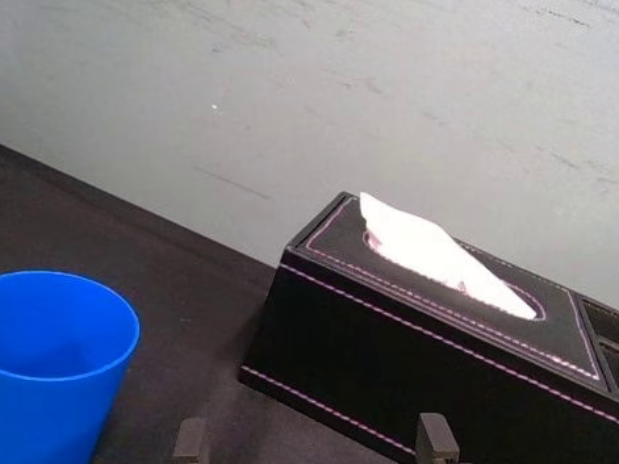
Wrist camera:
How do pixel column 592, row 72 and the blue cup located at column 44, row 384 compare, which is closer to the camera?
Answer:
The blue cup located at column 44, row 384 is in front.
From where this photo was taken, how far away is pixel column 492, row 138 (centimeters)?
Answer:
About 61.5cm.
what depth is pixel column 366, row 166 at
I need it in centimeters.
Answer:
66.4cm, roughly.
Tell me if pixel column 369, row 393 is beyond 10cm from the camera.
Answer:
yes
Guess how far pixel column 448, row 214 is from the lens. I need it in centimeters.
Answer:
Around 65.4cm.
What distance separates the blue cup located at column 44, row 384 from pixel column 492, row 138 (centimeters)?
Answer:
About 56.6cm apart.
